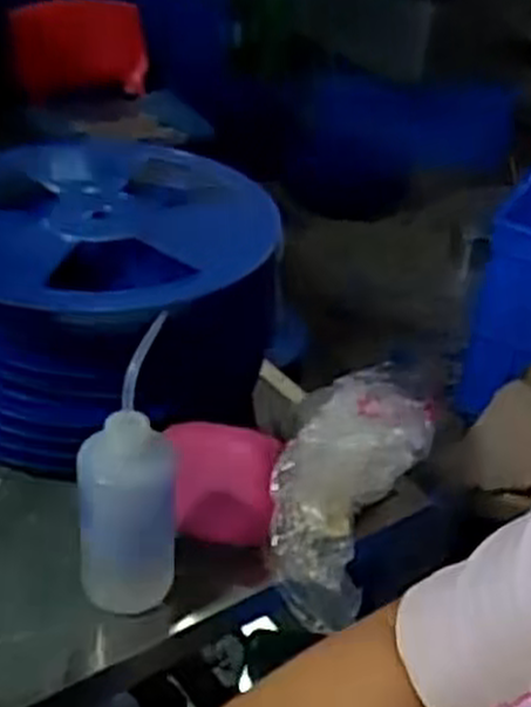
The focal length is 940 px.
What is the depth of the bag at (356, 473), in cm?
79.9
